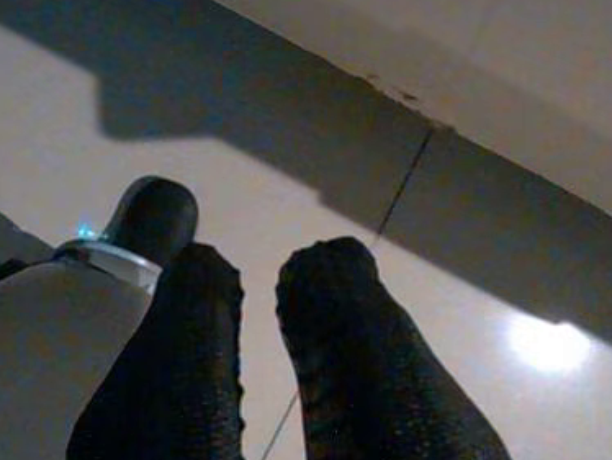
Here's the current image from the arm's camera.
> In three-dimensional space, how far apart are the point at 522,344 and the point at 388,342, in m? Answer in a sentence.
In the real scene, the point at 522,344 and the point at 388,342 are separated by 0.618 m, point to point.
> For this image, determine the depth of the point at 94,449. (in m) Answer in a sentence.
The camera sees the point at 94,449 at a depth of 0.062 m.
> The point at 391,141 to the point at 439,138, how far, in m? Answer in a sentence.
A straight line from the point at 391,141 to the point at 439,138 would be 0.046 m long.
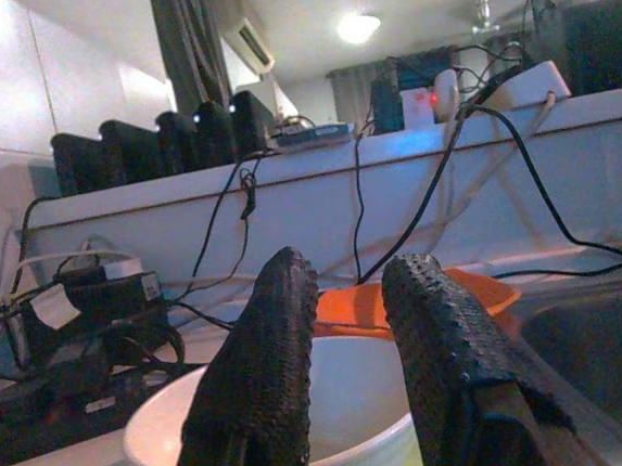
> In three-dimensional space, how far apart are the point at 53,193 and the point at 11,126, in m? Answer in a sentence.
In the real scene, the point at 53,193 and the point at 11,126 are separated by 0.123 m, point to point.
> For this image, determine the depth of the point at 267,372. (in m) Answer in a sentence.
The camera sees the point at 267,372 at a depth of 0.064 m.
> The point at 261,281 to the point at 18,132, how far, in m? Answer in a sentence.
A straight line from the point at 261,281 to the point at 18,132 would be 0.808 m long.
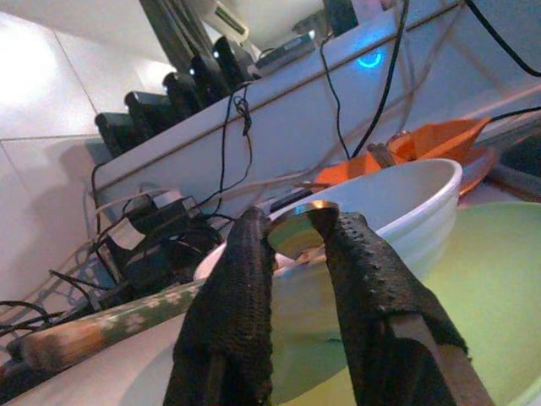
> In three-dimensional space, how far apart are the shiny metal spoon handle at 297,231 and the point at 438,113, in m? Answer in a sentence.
In the real scene, the shiny metal spoon handle at 297,231 and the point at 438,113 are separated by 0.524 m, point to point.
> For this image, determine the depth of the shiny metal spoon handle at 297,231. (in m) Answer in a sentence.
The camera sees the shiny metal spoon handle at 297,231 at a depth of 0.099 m.
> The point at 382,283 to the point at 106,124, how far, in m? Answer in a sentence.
A straight line from the point at 382,283 to the point at 106,124 would be 0.782 m long.
